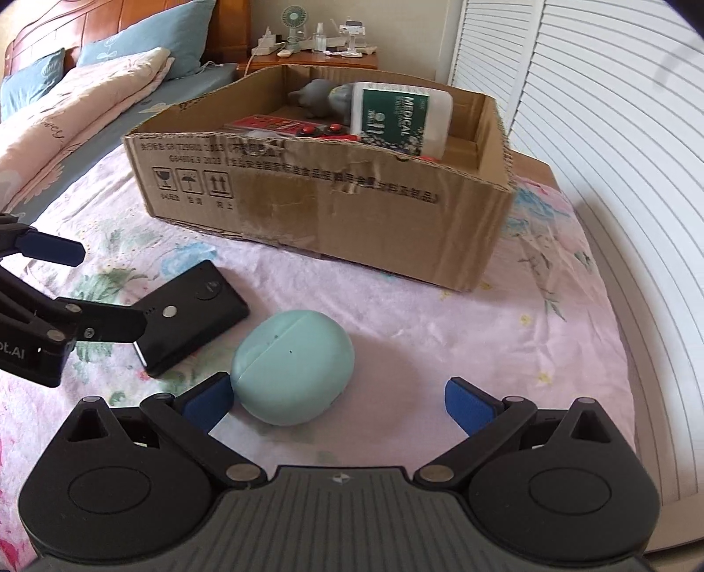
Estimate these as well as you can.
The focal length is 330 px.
1. gripper aperture needed for the pale teal egg-shaped case? Tell me briefly.
That'd be about 5.0 cm.
2. Which of the cardboard box and the pale teal egg-shaped case is at the front, depth-wise? Tell me briefly.
The pale teal egg-shaped case is the nearer one.
